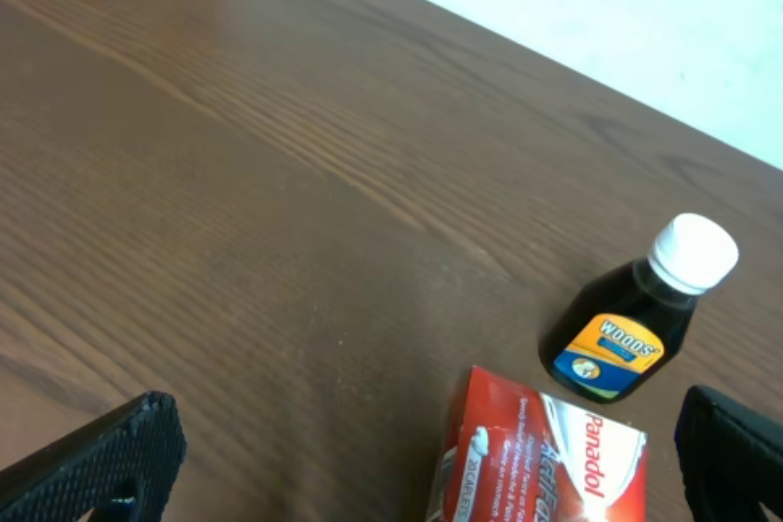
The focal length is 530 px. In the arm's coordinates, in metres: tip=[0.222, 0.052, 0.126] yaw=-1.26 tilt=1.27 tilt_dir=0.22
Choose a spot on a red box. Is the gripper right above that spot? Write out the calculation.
Red box: pixel (540, 463)
Going straight down, the gripper lands: below the picture
Error right in the picture: about 0.084 m
Error up in the picture: about 0.043 m
Picture right, in the arm's axes = (cos(yaw), sin(yaw)) = (cos(-1.26), sin(-1.26)) = (0.306, -0.952)
Picture up, in the arm's axes = (-sin(yaw), cos(yaw)) = (0.952, 0.306)
Move = error right * picture right + error up * picture up = 0.084 * (0.306, -0.952) + 0.043 * (0.952, 0.306) = (0.067, -0.067) m
Goal = tip + move = (0.222, 0.052) + (0.067, -0.067) = (0.289, -0.015) m
Distance to move = sqrt(0.067^2 + (-0.067)^2) = 0.095 m
Lined up (within 0.02 m)? 0.095 >= 0.02, so no
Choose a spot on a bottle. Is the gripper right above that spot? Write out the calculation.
Bottle: pixel (612, 341)
Going straight down, the gripper lands: below the picture
Error right in the picture: about 0.124 m
Error up in the picture: about 0.099 m
Picture right, in the arm's axes = (cos(yaw), sin(yaw)) = (cos(-1.26), sin(-1.26)) = (0.306, -0.952)
Picture up, in the arm's axes = (-sin(yaw), cos(yaw)) = (0.952, 0.306)
Move = error right * picture right + error up * picture up = 0.124 * (0.306, -0.952) + 0.099 * (0.952, 0.306) = (0.132, -0.088) m
Goal = tip + move = (0.222, 0.052) + (0.132, -0.088) = (0.354, -0.036) m
Distance to move = sqrt(0.132^2 + (-0.088)^2) = 0.159 m
Lined up (within 0.02 m)? 0.159 >= 0.02, so no
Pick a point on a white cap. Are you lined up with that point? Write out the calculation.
White cap: pixel (695, 254)
Going straight down, the gripper lands: below the picture
Error right in the picture: about 0.128 m
Error up in the picture: about 0.103 m
Picture right, in the arm's axes = (cos(yaw), sin(yaw)) = (cos(-1.26), sin(-1.26)) = (0.306, -0.952)
Picture up, in the arm's axes = (-sin(yaw), cos(yaw)) = (0.952, 0.306)
Move = error right * picture right + error up * picture up = 0.128 * (0.306, -0.952) + 0.103 * (0.952, 0.306) = (0.137, -0.090) m
Goal = tip + move = (0.222, 0.052) + (0.137, -0.090) = (0.359, -0.038) m
Distance to move = sqrt(0.137^2 + (-0.090)^2) = 0.164 m
Lined up (within 0.02 m)? 0.164 >= 0.02, so no
